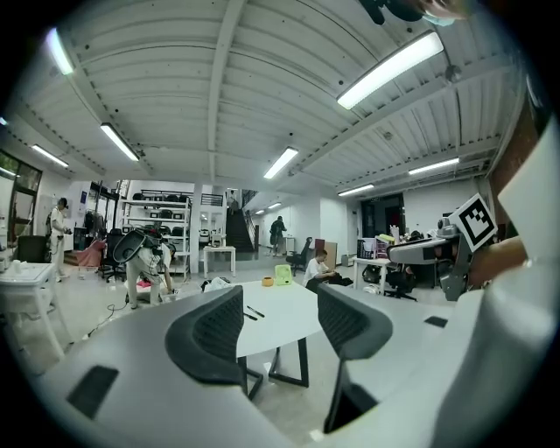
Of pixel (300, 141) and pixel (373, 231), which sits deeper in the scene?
Pixel (373, 231).
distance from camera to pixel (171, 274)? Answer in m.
2.70 m.
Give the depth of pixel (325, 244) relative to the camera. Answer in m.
3.92 m.
